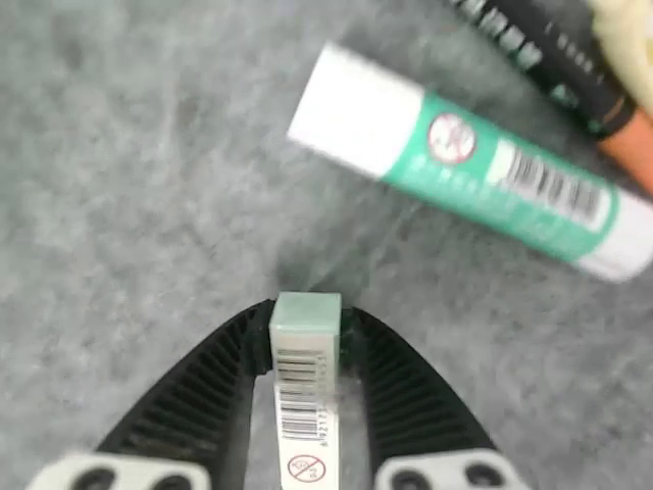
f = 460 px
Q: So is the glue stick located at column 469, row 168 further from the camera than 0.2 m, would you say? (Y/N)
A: N
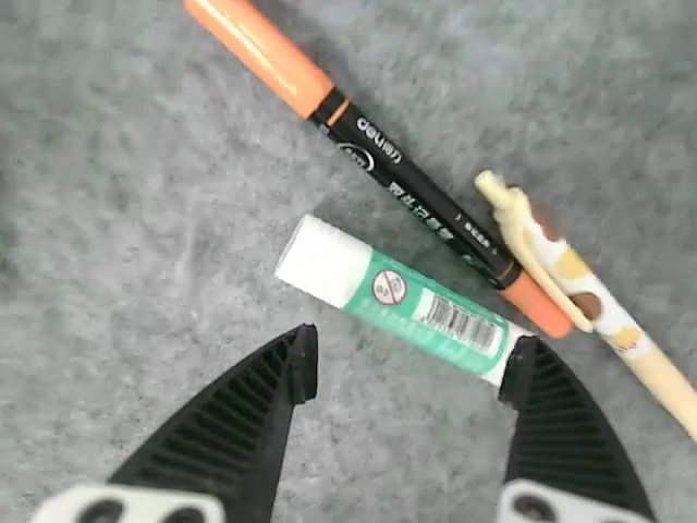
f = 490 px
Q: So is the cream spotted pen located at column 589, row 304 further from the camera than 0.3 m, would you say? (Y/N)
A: N
